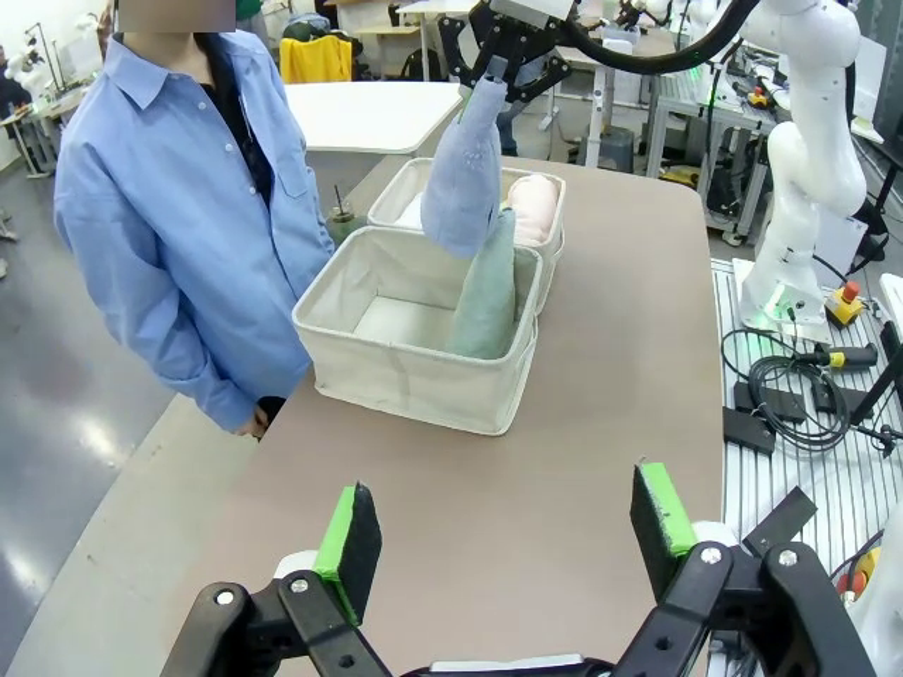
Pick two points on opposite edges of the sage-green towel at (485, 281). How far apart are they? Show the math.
Real size: about 6.3 cm
Edge pixels: (466, 277), (514, 289)
Apparent size = sqrt((514 - 466)^2 + (289 - 277)^2) = 49 px
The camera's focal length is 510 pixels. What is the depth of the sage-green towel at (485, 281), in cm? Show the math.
Depth = focal length * real size / apparent size = 510 * 6.3 / 49 = 65.6 cm
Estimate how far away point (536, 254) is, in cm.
67.2
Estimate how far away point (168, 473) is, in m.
1.600
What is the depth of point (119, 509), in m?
1.483
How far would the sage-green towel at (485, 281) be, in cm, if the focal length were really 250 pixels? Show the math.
Depth = focal length * real size / apparent size = 250 * 6.3 / 49 = 32.1 cm
